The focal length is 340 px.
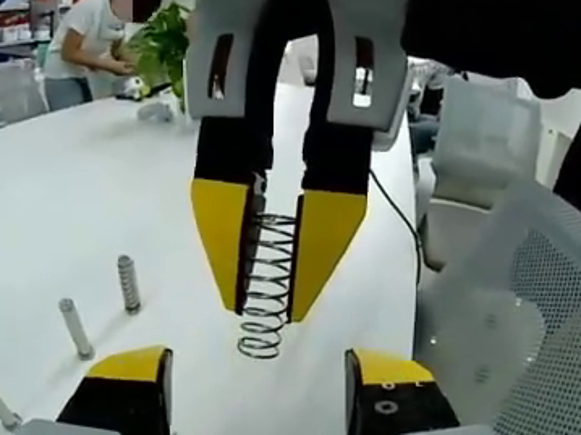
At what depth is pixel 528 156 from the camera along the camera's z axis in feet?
3.74

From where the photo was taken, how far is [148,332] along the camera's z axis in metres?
0.27

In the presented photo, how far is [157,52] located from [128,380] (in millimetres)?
801

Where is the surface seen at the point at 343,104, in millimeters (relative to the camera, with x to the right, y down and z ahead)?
(18, -37, 107)

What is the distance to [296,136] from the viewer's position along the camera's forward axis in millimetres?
875

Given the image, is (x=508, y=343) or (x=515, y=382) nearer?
(x=515, y=382)

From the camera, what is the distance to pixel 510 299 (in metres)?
0.23

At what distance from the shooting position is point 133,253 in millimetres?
362

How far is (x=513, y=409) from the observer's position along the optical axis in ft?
0.58

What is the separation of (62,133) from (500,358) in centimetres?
101.9

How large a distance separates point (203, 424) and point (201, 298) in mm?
135

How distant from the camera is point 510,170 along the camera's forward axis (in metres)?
1.17

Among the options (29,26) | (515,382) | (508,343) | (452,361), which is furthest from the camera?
(29,26)

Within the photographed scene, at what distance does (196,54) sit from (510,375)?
0.921ft

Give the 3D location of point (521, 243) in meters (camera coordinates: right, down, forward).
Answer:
(0.197, 0.025, 0.243)

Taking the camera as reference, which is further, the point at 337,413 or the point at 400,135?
the point at 400,135

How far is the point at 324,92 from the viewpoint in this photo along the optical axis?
0.11m
